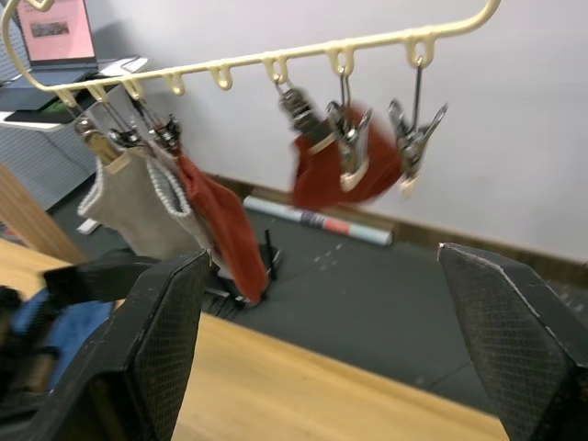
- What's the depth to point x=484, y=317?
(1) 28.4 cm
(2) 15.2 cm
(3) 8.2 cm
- 3
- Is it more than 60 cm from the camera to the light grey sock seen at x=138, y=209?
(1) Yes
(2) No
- 2
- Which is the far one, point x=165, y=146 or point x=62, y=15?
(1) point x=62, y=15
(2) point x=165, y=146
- 1
